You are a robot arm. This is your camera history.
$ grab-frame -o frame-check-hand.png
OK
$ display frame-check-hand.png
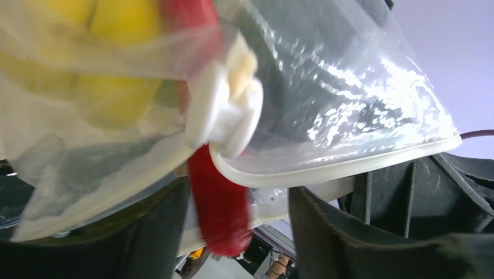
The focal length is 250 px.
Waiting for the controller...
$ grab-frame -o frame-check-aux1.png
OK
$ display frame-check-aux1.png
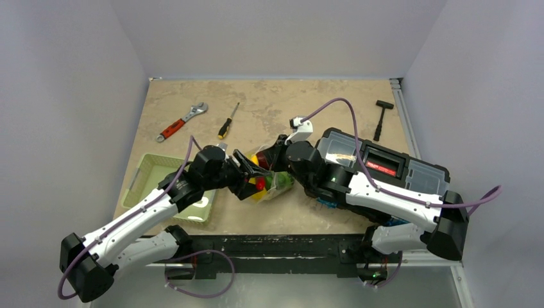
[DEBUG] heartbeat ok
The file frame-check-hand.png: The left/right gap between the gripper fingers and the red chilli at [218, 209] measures 0.8 centimeters to the left.
